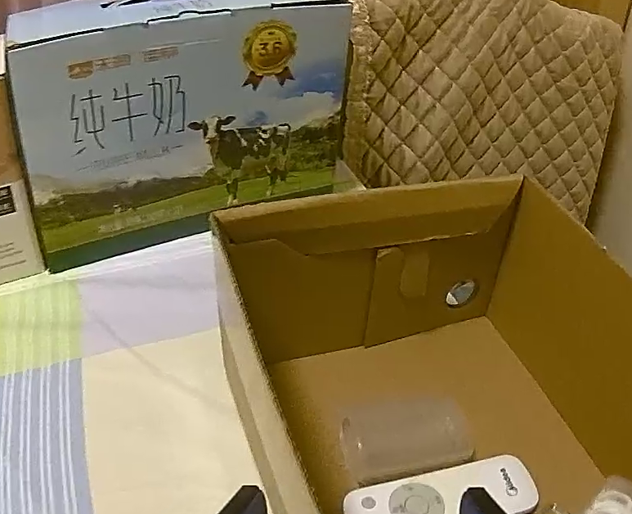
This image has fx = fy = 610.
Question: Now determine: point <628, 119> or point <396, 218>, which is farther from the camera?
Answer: point <628, 119>

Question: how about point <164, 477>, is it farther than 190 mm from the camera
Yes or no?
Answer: yes

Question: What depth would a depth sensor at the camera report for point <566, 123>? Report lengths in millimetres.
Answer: roughly 739 mm

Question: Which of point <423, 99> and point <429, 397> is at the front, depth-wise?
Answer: point <429, 397>

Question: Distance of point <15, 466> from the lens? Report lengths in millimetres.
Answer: roughly 337 mm

